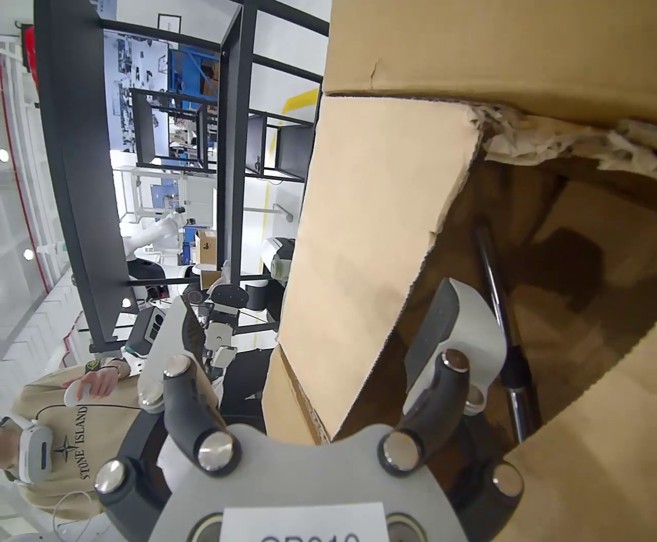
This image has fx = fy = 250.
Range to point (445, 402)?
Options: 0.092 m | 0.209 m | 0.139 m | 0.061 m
0.061 m
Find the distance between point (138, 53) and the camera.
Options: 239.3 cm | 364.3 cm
239.3 cm
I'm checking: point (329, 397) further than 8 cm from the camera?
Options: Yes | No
Yes
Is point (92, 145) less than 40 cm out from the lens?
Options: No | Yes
No
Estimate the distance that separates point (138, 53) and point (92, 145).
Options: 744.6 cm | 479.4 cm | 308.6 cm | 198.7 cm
308.6 cm
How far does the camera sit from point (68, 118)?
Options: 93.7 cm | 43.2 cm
43.2 cm
